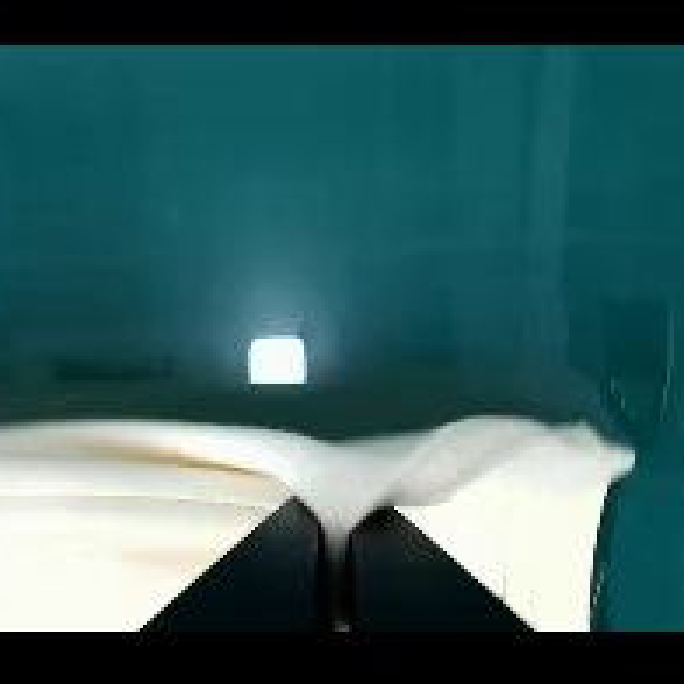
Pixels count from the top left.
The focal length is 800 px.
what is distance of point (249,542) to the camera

5.1 in

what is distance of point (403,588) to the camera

4.5 in

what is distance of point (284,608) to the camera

4.3 in

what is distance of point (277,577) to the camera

4.6 in

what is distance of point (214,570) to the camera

4.7 in

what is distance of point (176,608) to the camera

4.2 in

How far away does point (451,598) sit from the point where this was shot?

4.3 in

